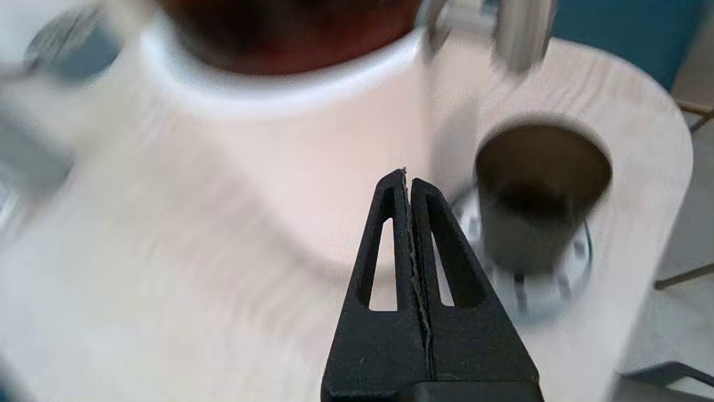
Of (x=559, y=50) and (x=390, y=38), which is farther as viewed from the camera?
(x=559, y=50)

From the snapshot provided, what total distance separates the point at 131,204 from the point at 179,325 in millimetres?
186

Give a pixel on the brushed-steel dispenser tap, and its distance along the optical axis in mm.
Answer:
(518, 20), 179 mm

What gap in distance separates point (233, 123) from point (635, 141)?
394mm

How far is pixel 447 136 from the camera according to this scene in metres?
0.283

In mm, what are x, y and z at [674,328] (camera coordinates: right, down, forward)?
(750, 300, 955)

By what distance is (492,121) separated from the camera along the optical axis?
465mm

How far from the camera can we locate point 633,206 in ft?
1.237

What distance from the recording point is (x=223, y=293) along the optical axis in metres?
0.419

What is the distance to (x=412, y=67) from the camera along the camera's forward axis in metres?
0.205

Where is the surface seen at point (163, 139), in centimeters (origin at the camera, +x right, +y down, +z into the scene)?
(-25.9, -8.3, 56.2)

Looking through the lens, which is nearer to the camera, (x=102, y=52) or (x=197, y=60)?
(x=197, y=60)

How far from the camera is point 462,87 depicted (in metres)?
0.272

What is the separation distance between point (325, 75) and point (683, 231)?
1239mm

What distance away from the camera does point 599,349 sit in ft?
1.054

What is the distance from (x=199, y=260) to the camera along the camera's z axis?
447 millimetres

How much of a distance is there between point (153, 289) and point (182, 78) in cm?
29.2

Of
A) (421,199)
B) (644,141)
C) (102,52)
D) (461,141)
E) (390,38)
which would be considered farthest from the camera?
(102,52)

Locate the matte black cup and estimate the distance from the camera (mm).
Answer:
(541,204), 302 mm
